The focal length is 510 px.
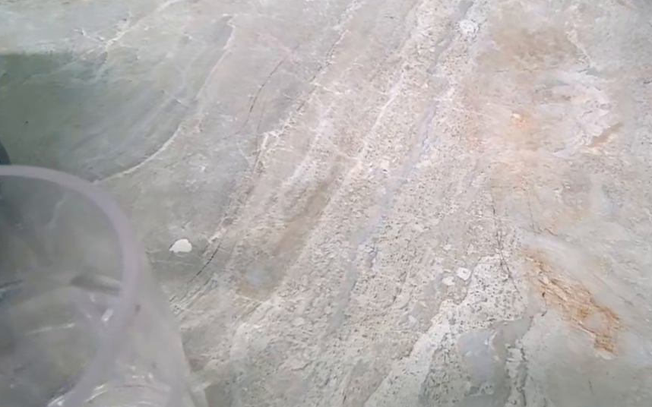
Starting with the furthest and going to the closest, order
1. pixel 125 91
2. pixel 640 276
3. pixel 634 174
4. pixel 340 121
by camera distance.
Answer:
pixel 125 91 > pixel 340 121 > pixel 634 174 > pixel 640 276

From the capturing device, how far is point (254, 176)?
27.1 centimetres

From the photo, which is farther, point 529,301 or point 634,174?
point 634,174

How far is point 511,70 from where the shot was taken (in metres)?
0.302

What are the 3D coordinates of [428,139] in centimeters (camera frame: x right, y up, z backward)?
(5.7, 3.2, -27.2)

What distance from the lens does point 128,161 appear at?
289 millimetres

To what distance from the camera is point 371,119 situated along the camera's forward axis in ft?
0.944

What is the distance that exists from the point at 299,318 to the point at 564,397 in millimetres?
107

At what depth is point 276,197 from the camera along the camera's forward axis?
259mm

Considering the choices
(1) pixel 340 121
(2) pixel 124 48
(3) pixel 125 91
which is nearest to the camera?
(1) pixel 340 121

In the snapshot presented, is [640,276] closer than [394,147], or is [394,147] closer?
[640,276]

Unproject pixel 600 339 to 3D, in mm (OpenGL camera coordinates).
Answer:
(109, -51, -183)

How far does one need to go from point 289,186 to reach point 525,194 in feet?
0.378

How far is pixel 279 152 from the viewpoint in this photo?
28.0 centimetres

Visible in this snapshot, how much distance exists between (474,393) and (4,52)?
330 millimetres

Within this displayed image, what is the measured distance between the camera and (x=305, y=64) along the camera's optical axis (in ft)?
1.077

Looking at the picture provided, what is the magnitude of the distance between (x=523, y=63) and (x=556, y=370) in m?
0.194

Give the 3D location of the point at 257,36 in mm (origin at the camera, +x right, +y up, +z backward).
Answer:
(-37, 98, -353)

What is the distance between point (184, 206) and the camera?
10.38 inches

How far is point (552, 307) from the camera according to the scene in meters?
0.196

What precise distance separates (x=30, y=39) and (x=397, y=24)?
0.721ft

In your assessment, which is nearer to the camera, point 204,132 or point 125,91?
point 204,132

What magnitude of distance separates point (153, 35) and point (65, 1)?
7.3 cm
